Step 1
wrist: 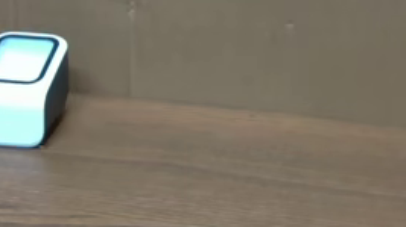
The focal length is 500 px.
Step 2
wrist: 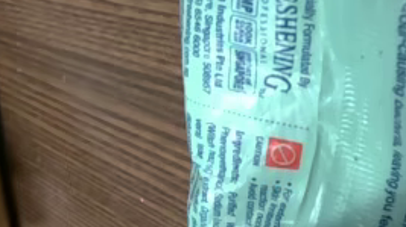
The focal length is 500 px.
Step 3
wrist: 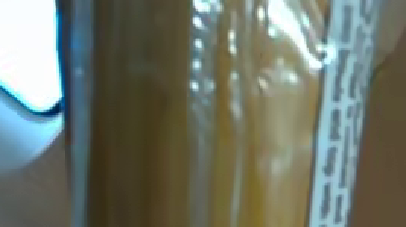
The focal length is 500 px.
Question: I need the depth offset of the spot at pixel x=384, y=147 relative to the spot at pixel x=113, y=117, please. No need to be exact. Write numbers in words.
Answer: Thirty-five centimetres.

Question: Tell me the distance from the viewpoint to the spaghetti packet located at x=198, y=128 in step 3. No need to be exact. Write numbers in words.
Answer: Six centimetres.

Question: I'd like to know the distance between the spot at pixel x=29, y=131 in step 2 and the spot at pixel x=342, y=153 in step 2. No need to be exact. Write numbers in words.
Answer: Thirteen centimetres.

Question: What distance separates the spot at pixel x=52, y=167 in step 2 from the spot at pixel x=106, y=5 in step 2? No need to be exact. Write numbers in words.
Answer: Eight centimetres.

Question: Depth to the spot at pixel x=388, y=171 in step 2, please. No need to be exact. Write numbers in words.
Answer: Nine centimetres.

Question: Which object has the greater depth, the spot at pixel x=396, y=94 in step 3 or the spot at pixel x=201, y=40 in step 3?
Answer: The spot at pixel x=396, y=94 in step 3.

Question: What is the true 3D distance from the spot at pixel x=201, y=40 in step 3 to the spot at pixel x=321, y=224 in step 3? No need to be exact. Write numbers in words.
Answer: Three centimetres.

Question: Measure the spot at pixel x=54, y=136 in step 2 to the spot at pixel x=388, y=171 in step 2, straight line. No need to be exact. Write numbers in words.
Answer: Twelve centimetres.

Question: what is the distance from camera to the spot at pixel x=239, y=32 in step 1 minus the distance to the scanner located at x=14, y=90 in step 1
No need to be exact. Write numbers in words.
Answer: Ten centimetres.

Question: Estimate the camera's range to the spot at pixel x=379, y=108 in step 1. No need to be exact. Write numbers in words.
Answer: Sixty-one centimetres.

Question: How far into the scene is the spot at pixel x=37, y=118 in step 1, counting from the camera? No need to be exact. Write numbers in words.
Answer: Fifty centimetres.

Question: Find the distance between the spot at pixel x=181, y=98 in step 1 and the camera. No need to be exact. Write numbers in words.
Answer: Sixty-five centimetres.

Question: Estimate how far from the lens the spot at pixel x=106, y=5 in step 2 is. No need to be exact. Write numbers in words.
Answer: Thirteen centimetres.

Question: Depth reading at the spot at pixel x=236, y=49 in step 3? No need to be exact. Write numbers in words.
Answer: Six centimetres.

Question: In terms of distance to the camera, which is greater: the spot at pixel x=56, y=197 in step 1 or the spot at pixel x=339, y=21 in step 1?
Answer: The spot at pixel x=339, y=21 in step 1.

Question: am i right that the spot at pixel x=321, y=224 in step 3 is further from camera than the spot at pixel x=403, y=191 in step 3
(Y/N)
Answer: N.

